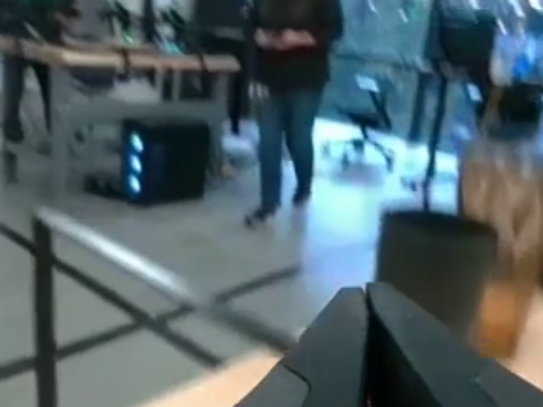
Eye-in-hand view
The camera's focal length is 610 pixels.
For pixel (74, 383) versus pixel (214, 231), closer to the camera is pixel (74, 383).
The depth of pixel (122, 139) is 3.54 meters.
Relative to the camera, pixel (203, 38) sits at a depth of 3.75 meters.
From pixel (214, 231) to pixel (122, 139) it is 0.79 meters.
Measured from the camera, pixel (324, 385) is 0.07 meters away.
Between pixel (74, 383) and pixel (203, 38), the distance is 2.41 meters.
